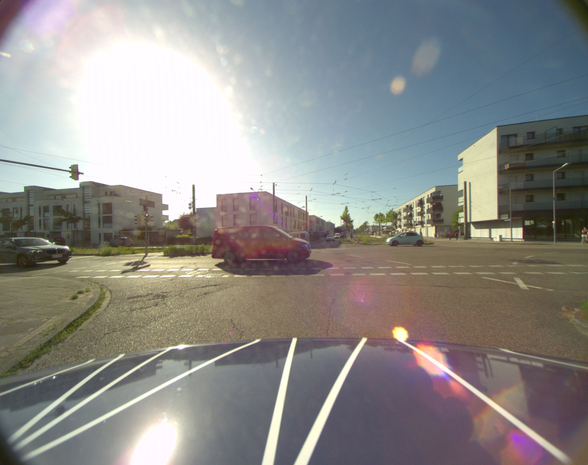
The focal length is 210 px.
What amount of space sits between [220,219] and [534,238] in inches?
1827

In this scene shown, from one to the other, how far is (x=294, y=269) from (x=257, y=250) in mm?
2184

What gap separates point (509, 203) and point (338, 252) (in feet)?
102

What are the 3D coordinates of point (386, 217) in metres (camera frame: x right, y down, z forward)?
(28.40, -5.41, 64.21)

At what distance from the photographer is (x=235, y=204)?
3721cm

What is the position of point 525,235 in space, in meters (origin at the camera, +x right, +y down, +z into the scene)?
(30.75, 0.05, 27.52)

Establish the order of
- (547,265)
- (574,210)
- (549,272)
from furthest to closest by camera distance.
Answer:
(574,210) > (547,265) > (549,272)

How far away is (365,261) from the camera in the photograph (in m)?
10.4

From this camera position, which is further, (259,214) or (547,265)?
(259,214)

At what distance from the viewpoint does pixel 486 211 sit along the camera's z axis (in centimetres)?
3227

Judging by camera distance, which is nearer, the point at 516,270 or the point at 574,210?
the point at 516,270

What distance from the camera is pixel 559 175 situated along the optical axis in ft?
90.2

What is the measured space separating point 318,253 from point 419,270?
697 centimetres

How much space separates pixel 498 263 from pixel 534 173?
3226 cm

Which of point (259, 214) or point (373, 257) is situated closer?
point (373, 257)

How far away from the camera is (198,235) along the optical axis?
3863cm

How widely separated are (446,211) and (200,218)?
189 ft

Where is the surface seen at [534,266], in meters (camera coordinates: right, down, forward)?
(9.27, 1.24, 7.98)

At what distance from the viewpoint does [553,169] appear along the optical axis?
27638mm

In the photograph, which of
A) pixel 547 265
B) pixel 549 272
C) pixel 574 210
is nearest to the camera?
pixel 549 272

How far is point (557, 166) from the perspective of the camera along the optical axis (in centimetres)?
2644

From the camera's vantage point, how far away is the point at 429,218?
194 feet

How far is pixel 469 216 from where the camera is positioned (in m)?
36.2
